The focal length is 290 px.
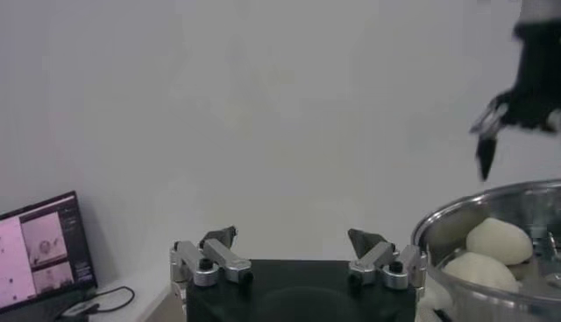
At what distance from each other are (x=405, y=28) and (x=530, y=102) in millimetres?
405

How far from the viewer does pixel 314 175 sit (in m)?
0.689

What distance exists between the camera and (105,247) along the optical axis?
2.489 feet

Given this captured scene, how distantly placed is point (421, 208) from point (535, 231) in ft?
0.830

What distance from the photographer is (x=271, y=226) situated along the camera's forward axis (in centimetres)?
71.1

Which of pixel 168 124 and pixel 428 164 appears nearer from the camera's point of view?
pixel 428 164

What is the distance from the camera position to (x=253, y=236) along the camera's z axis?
0.718 m

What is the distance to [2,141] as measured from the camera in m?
0.777

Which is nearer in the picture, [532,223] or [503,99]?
[503,99]

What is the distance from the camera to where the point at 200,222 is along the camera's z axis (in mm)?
730

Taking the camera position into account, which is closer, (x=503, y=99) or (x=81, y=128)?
(x=503, y=99)

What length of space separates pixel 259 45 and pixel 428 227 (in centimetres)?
52.3

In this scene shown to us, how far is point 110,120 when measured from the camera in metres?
0.739

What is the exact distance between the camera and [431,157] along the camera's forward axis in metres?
0.650

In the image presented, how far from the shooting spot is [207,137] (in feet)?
2.337

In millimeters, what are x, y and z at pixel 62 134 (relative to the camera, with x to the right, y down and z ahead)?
(-582, -74, 757)

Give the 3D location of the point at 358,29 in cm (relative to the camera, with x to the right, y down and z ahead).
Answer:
(17.2, -29.6, 63.9)

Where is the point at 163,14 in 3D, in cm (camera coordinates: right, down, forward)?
(-28.7, -35.8, 69.3)

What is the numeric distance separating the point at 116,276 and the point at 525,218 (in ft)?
2.934

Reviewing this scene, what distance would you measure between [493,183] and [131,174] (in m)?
0.866

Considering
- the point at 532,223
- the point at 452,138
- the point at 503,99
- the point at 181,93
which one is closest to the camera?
the point at 503,99

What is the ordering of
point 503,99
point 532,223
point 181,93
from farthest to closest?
point 181,93 → point 532,223 → point 503,99

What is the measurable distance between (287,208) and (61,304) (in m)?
0.602
